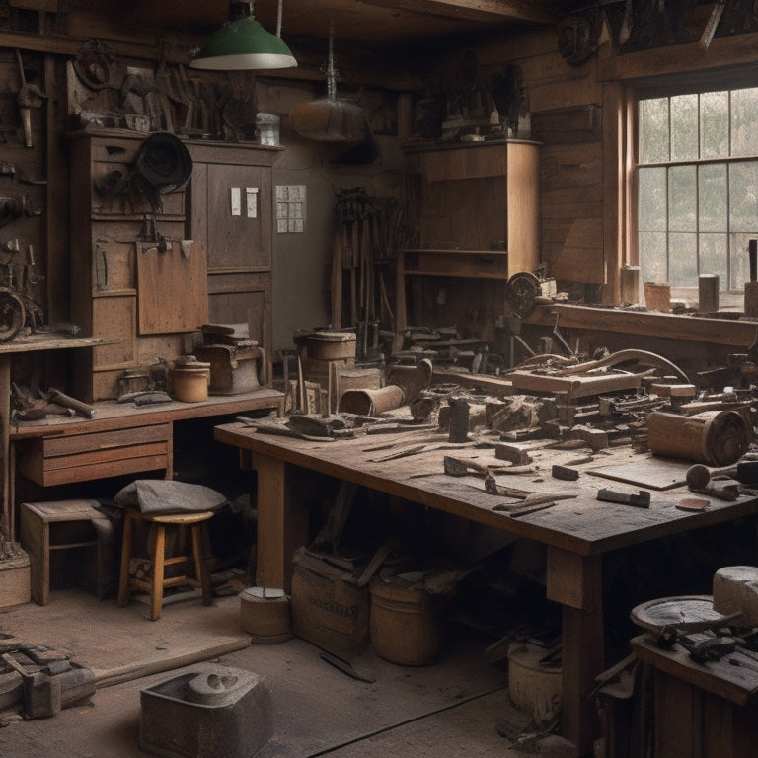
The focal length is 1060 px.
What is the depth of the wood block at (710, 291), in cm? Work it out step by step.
Edges: (708, 274), (708, 313)
Physical size ≈ 22.5 cm
Size in the image = 313 - 274 = 39 px
Distance from the camera = focal length * physical size / size in the image = 1060 * 22.5 / 39 = 611.5 cm
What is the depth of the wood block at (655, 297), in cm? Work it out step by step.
Edges: (657, 283), (657, 312)
Physical size ≈ 17.7 cm
Size in the image = 312 - 283 = 29 px
Distance from the camera = focal length * physical size / size in the image = 1060 * 17.7 / 29 = 647.0 cm
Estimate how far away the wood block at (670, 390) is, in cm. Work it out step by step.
Edges: (649, 390), (696, 391)
Physical size ≈ 21.9 cm
Size in the image = sqrt((696 - 649)^2 + (391 - 390)^2) = 47 px
Distance from the camera = focal length * physical size / size in the image = 1060 * 21.9 / 47 = 493.9 cm
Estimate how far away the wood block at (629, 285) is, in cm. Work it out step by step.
Edges: (630, 266), (630, 305)
Physical size ≈ 25.2 cm
Size in the image = 305 - 266 = 39 px
Distance from the camera = focal length * physical size / size in the image = 1060 * 25.2 / 39 = 684.9 cm
